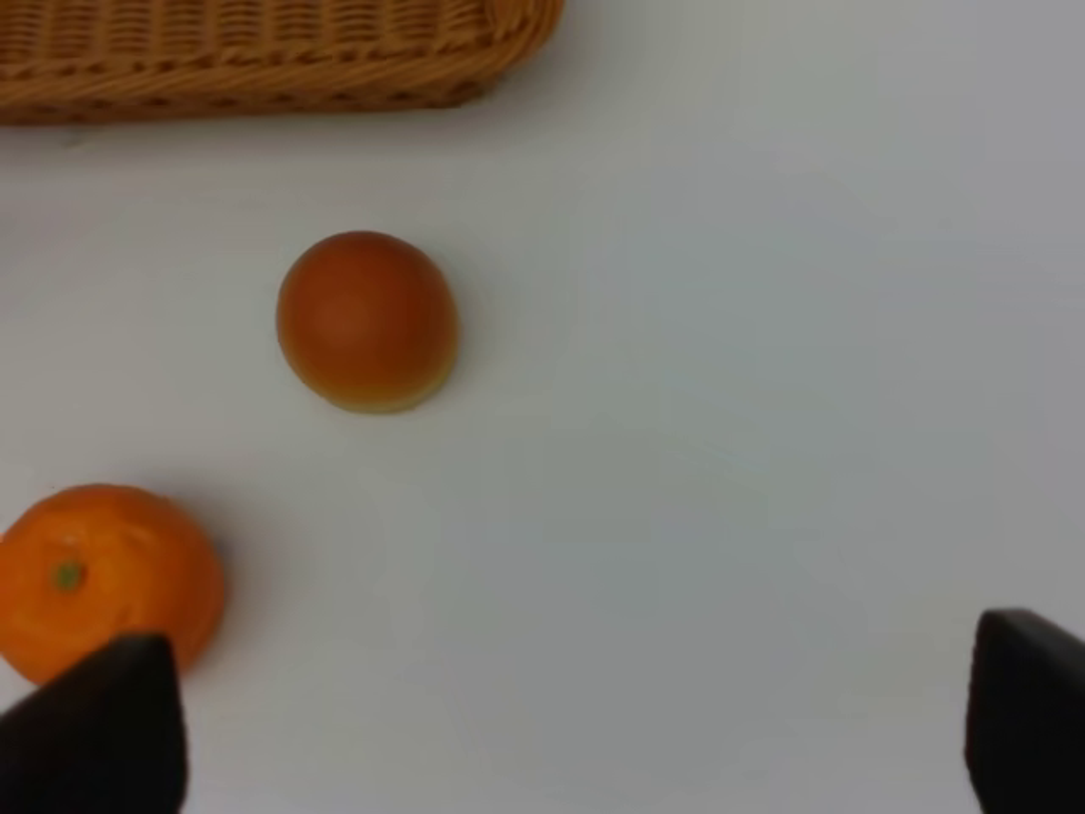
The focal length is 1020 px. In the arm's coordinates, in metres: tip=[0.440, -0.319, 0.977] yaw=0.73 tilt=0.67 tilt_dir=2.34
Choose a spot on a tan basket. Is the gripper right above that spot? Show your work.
Tan basket: pixel (80, 60)
Where the gripper would land: (577, 698)
Gap right in the image ≈ -0.174 m
Gap up in the image ≈ 0.221 m
Image right, in the arm's axes = (cos(yaw), sin(yaw)) = (cos(0.73), sin(0.73)) = (0.745, 0.667)
Image up, in the arm's axes = (-sin(yaw), cos(yaw)) = (-0.667, 0.745)
Move = gap right × image right + gap up × image up = -0.174 × (0.745, 0.667) + 0.221 × (-0.667, 0.745) = (-0.277, 0.049) m
Target = tip + move = (0.440, -0.319) + (-0.277, 0.049) = (0.163, -0.270) m
Length of the move = √((-0.277)² + 0.049²) = 0.281 m
Lined up (within 0.02 m)? 0.281 ≥ 0.02, so no
